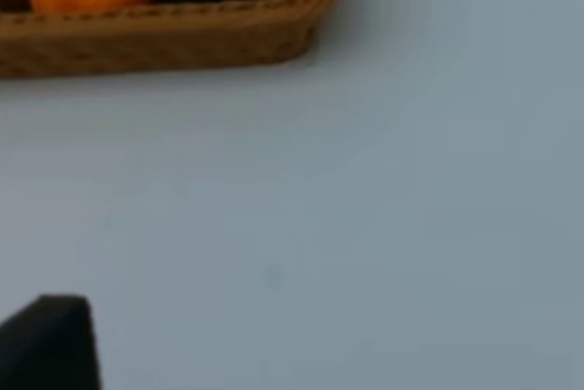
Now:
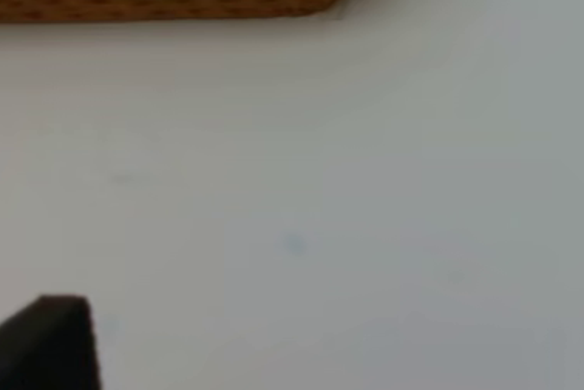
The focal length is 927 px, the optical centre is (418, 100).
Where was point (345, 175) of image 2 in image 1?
[318, 215]
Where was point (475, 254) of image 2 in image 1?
[442, 284]
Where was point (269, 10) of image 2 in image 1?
[243, 61]
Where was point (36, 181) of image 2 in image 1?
[23, 231]
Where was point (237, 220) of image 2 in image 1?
[216, 261]
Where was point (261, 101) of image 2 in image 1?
[238, 147]
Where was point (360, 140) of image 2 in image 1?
[332, 181]
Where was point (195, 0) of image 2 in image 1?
[172, 54]
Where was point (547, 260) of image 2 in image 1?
[510, 287]
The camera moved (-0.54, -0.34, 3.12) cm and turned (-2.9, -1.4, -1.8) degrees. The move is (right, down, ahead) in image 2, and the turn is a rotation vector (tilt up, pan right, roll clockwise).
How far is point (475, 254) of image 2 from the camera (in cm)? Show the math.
In image 1: (442, 284)
Lens distortion: small
Corrected for the turn = (442, 284) rotated by (2.9, 1.4, 1.8) degrees = (459, 237)
Parallax in y = 237 − 254 = -17 px
Pixels from centre = 237 − 100 = 137 px
Depth = (focal length × move down − pixels from centre × move ahead) ÷ parallax = (927 × (-0.34) − 137 × 3.12) ÷ (-17) = (-315.18 − 427.44) ÷ (-17) = -742.62 ÷ (-17) = 43.7 cm
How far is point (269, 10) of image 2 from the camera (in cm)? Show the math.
In image 1: (243, 61)
Lens distortion: small
Corrected for the turn = (243, 61) rotated by (2.9, 1.4, 1.8) degrees = (268, 9)
Parallax in x = 268 − 269 = -1 px, too small to triangulate
Estimated depth ≈ 54.2 cm
